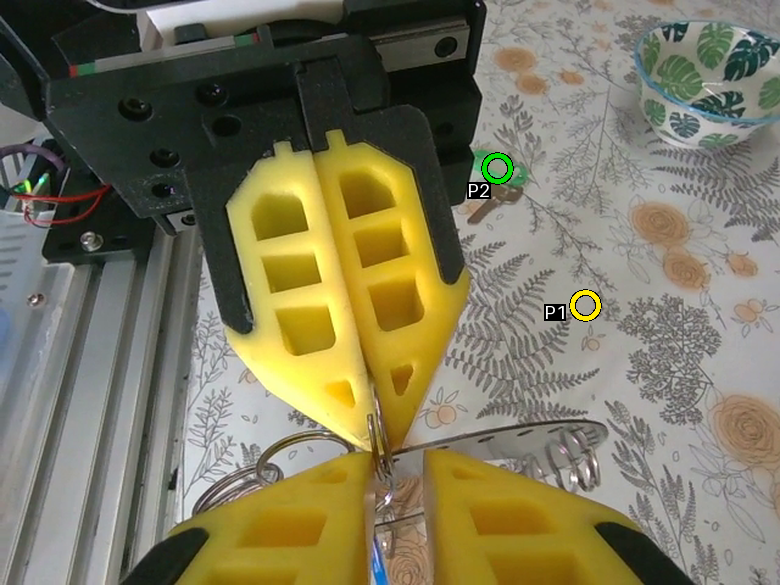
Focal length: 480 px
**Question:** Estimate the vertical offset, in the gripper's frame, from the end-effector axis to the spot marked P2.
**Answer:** up 0.3 centimeters

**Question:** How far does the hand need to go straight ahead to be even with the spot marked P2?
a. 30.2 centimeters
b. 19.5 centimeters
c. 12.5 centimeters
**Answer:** a

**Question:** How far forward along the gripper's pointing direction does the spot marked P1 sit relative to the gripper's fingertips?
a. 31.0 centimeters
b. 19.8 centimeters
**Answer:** b

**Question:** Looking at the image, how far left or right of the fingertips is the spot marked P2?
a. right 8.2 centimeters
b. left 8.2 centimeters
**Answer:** a

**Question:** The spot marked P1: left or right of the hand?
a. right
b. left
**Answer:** a

